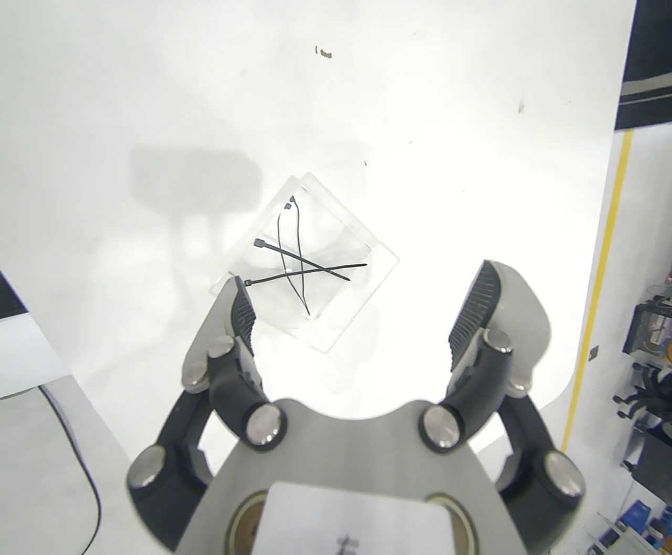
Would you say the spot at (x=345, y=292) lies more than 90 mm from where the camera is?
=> Yes
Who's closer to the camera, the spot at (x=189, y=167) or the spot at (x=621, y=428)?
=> Should be the spot at (x=189, y=167).
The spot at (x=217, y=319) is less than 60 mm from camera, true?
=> No
